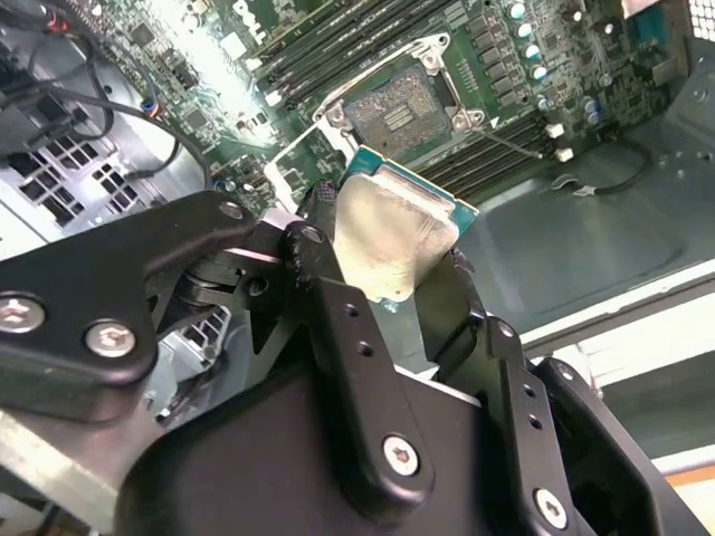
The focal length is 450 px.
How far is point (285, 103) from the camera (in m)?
0.29
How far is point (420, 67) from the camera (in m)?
0.28
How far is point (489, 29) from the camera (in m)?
0.27
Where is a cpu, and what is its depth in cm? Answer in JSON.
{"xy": [397, 240], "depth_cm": 14.7}
